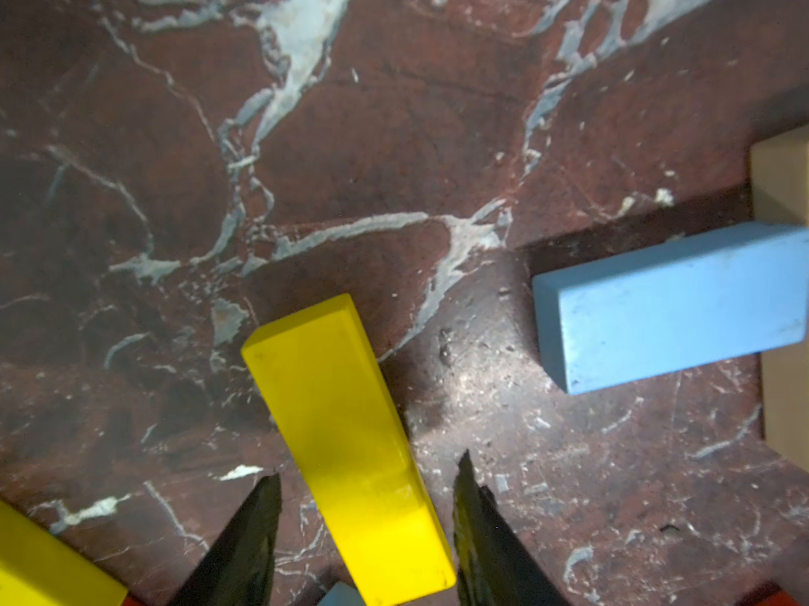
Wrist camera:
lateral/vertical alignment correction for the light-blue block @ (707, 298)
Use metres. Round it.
right 0.08m and up 0.05m
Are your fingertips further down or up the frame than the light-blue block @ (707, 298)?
down
